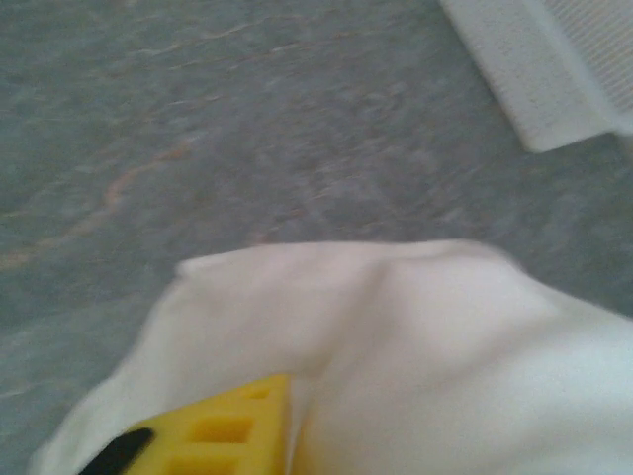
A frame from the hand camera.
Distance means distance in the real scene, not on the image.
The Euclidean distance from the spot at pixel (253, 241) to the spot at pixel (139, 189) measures 96 mm.
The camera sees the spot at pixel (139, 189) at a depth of 300 mm.
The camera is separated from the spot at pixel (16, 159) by 278 mm.
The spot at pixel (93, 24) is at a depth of 336 mm.
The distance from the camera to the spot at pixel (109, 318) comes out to 262 mm.
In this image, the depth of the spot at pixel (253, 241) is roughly 315 mm.
